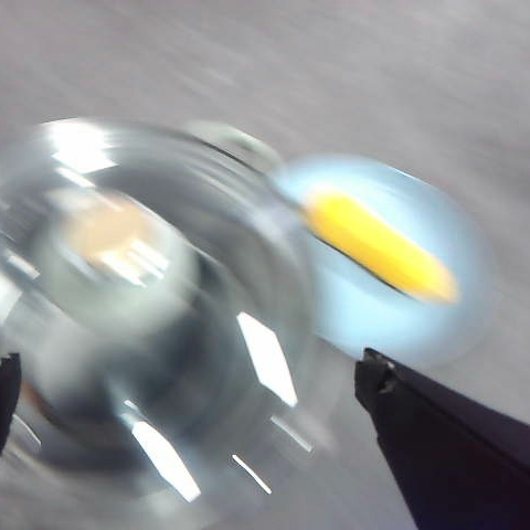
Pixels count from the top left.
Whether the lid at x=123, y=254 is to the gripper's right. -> no
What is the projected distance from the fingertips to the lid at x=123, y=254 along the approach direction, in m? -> ~0.096 meters
